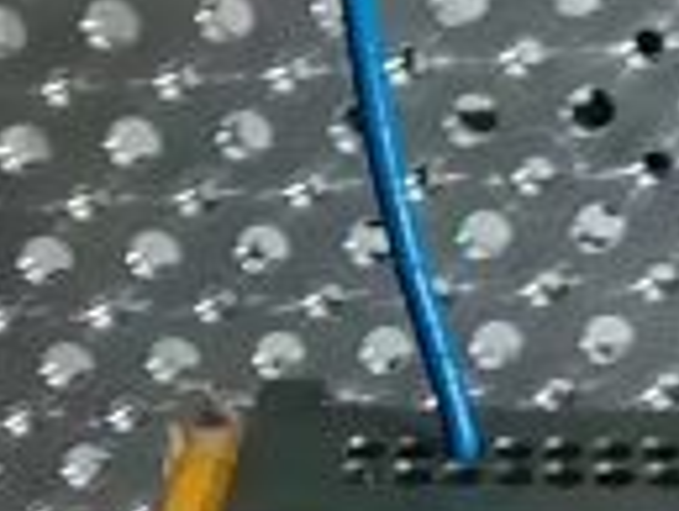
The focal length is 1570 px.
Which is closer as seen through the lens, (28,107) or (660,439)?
(660,439)

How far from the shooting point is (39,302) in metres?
0.30

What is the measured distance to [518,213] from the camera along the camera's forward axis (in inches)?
10.81

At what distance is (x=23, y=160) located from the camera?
29.1 centimetres

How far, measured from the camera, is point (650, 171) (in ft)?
0.88

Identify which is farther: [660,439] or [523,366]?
[523,366]

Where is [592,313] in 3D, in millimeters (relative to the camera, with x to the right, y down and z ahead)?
(45, 10, 276)

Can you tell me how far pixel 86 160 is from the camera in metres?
0.29

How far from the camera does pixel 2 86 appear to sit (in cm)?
28.8

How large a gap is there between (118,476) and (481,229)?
0.09 metres

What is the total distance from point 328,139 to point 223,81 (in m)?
0.02

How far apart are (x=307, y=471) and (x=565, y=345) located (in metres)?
0.16

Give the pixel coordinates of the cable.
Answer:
(381,139)

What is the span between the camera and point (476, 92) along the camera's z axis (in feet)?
0.89

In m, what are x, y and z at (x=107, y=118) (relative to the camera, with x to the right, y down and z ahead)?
(-0.040, -0.024, 0.286)

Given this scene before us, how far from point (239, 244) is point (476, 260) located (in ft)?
0.14

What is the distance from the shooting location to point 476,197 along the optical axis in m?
0.28
